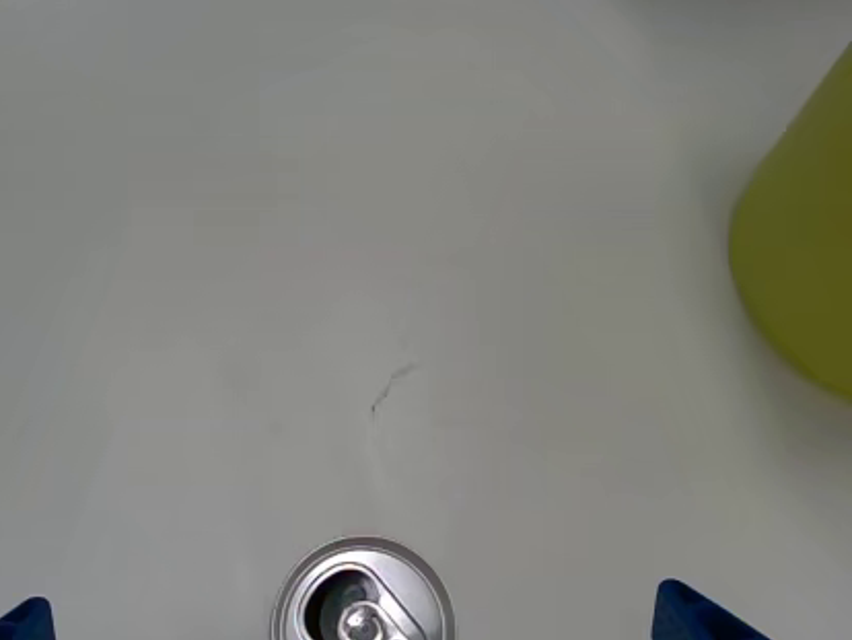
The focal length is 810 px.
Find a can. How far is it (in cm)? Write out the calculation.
Pixel: (357, 632)
Endpoints: (272, 630), (453, 630)
Apparent span = 453 - 272 = 181 px
Real span ≈ 5.0 cm
Depth = focal length × real span / apparent span = 810 × 5.0 / 181 = 22.4 cm
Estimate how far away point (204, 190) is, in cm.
37.9
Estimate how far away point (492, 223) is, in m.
0.393
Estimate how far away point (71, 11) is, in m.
0.407
